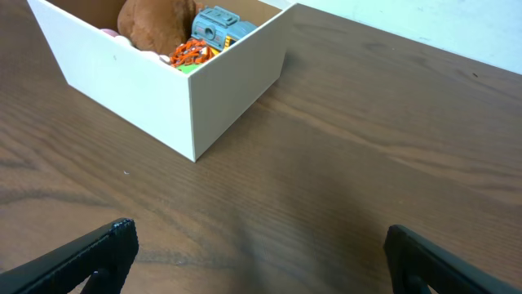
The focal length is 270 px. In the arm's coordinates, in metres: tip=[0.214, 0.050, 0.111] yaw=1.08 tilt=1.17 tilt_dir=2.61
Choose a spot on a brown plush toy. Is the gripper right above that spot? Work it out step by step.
Brown plush toy: pixel (155, 20)
Spot straight below the gripper: below the image
Offset right in the image ≈ -0.113 m
Offset up in the image ≈ 0.257 m
Image right, in the arm's axes = (cos(yaw), sin(yaw)) = (cos(1.08), sin(1.08)) = (0.471, 0.882)
Image up, in the arm's axes = (-sin(yaw), cos(yaw)) = (-0.882, 0.471)
Move = offset right * image right + offset up * image up = -0.113 * (0.471, 0.882) + 0.257 * (-0.882, 0.471) = (-0.280, 0.021) m
Target = tip + move = (0.214, 0.050) + (-0.280, 0.021) = (-0.066, 0.071) m
Distance to move = sqrt((-0.280)^2 + 0.021^2) = 0.281 m
Lined up (within 0.02 m)? 0.281 >= 0.02, so no
